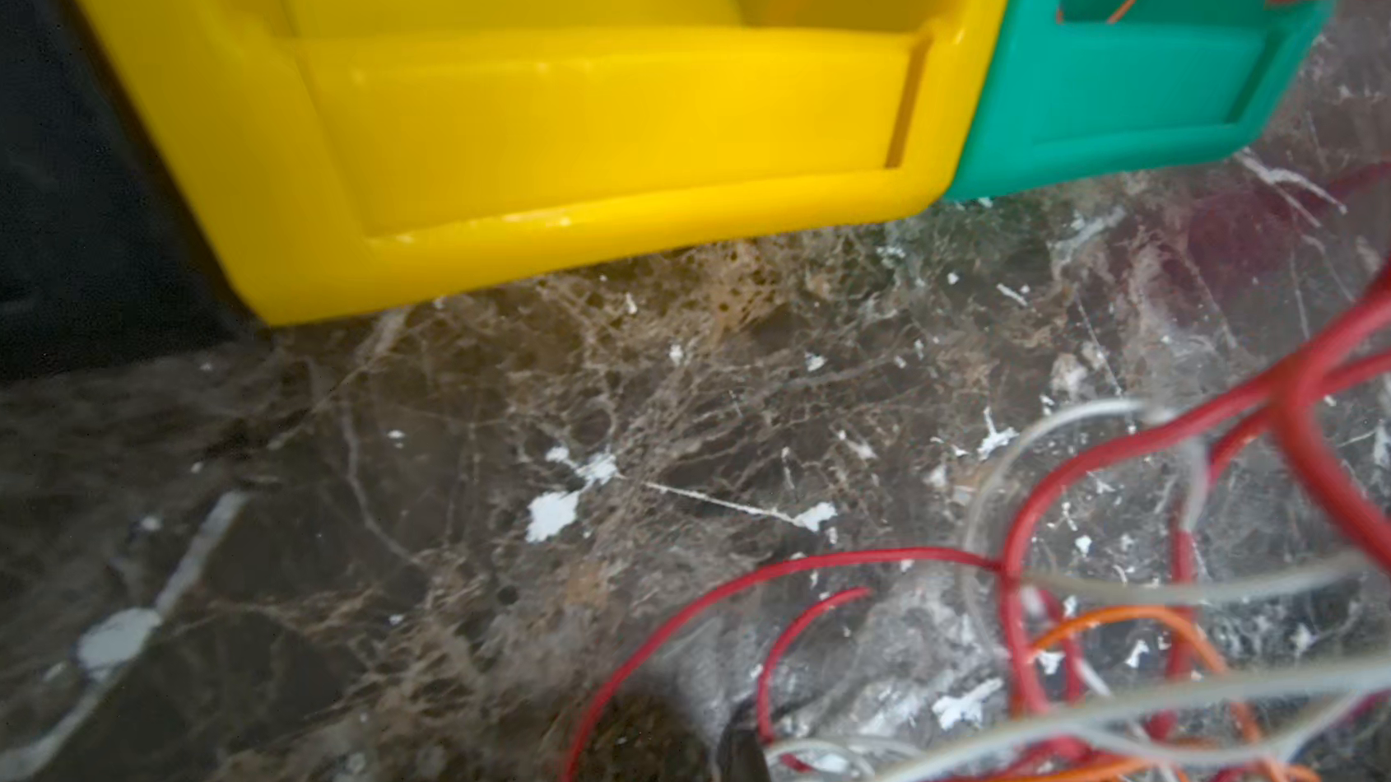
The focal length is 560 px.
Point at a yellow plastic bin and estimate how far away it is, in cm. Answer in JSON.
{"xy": [423, 128], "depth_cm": 6.7}
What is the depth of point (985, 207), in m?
0.160
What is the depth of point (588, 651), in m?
0.102
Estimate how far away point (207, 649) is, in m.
0.084
